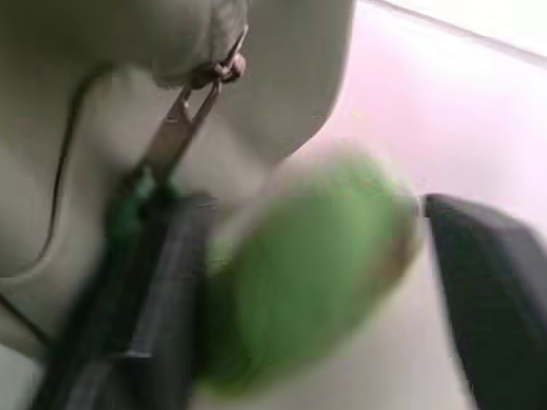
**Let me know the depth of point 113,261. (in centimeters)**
~7.8 cm.

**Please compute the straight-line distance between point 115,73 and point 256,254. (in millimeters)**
~37 mm.

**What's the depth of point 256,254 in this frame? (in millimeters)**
~84 mm.

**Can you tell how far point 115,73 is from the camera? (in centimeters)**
~7.6 cm.

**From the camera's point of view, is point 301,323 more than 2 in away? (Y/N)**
Y.

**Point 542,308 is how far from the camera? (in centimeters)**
~6.3 cm.

